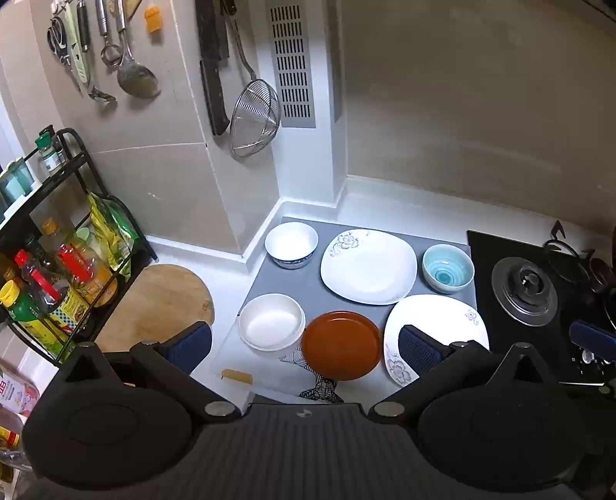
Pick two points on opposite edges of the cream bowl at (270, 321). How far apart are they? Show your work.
Physical size ≈ 13.1 cm
Opposite edges: (238, 328), (305, 315)
Size in pixels = √((305 - 238)² + (328 - 315)²) = 68 px
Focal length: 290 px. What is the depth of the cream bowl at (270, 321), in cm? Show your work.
Depth = focal length · physical size / size in pixels = 290 · 13.1 / 68 = 55.9 cm
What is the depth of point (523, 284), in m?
0.530
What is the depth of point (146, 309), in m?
0.603
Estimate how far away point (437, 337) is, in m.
0.510
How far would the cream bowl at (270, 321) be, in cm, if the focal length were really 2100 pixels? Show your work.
Depth = focal length · physical size / size in pixels = 2100 · 13.1 / 68 = 404.6 cm
